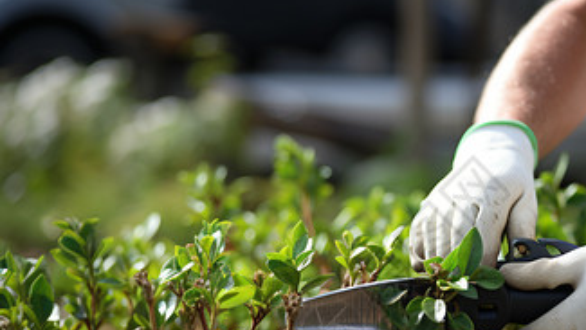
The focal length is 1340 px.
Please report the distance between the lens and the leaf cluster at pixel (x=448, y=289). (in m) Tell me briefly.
About 1.20 m from the camera.
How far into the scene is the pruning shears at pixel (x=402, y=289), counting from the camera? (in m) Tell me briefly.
Around 1.22 m.
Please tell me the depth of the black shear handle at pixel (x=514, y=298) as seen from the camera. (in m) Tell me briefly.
Its depth is about 1.25 m.
